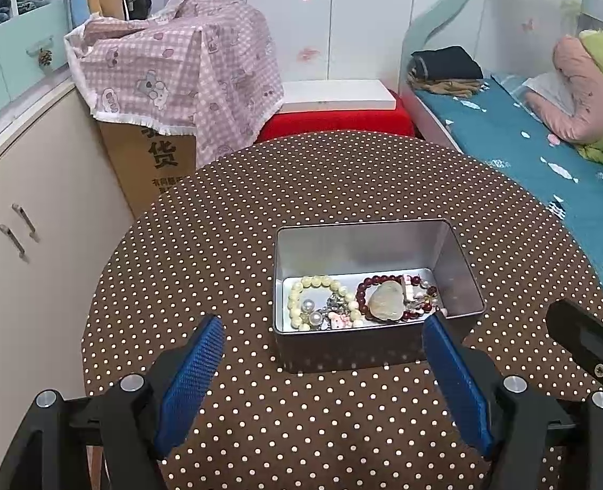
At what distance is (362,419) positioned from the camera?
0.718ft

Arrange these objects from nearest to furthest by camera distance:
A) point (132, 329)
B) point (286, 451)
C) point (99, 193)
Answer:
1. point (286, 451)
2. point (132, 329)
3. point (99, 193)

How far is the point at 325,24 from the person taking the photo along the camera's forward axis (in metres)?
1.335

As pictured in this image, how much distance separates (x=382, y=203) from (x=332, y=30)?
139.8 cm

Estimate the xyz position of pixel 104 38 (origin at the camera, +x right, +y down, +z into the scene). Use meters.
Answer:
(-0.669, -0.667, 0.783)

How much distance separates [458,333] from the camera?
0.213 m

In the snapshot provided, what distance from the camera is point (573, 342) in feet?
0.302

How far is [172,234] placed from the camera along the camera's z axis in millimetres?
364

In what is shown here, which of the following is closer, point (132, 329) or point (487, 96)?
point (132, 329)

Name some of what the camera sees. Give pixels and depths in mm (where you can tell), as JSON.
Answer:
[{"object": "cream bead bracelet", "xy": [296, 300]}, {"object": "dark red bead bracelet", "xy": [365, 286]}, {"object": "blue cover", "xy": [564, 174], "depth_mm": 891}, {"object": "white cabinet", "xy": [6, 249]}, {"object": "open metal tin", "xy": [293, 244], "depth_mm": 274}, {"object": "pink checked cloth", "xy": [181, 63], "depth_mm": 762}]

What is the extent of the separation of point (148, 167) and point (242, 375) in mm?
1020

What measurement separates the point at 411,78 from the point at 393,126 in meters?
0.296

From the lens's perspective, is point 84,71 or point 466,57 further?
point 466,57

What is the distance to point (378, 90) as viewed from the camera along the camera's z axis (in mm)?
1432

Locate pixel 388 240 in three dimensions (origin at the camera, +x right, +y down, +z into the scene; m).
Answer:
(0.075, -0.004, 0.276)

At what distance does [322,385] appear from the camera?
0.788 feet

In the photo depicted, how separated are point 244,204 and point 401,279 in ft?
0.676

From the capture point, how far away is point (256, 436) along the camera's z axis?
214mm
